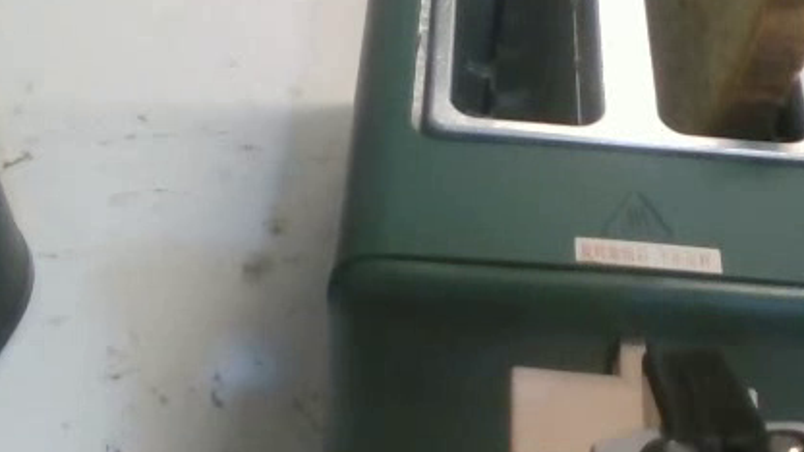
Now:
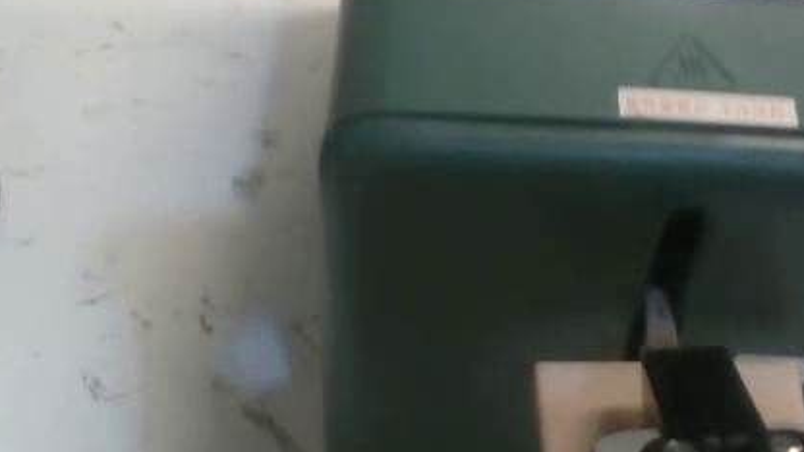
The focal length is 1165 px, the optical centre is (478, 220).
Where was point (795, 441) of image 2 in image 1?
on the gripper
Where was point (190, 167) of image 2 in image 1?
[205, 252]
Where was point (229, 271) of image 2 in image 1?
[238, 350]
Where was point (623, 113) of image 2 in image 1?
[578, 258]
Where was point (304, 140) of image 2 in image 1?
[309, 228]
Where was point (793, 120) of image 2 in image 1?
[717, 268]
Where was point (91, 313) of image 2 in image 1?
[114, 388]
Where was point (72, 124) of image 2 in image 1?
[99, 210]
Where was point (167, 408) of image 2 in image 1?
out of view
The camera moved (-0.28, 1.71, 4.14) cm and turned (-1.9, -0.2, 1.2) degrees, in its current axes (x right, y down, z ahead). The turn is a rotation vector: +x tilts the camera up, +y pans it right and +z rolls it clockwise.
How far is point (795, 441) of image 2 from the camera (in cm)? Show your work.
In image 1: it moves with the camera, so can't triangulate
Depth: about 14.3 cm
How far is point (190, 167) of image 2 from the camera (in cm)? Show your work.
In image 1: (205, 252)
Lens distortion: small
With the camera's turn undone = (205, 252) rotated by (1.9, 0.2, -1.2) degrees = (210, 219)
Shift in y = 219 - 167 = 52 px
Pixels from centre = 219 - 220 = -1 px
Depth = (focal length * move down - pixels from centre * move ahead) / shift = (1165 * 1.71 - (-1) * 4.14) / 52 = (1992.15 - (-4.14)) / 52 = 1996.29 / 52 = 38.4 cm
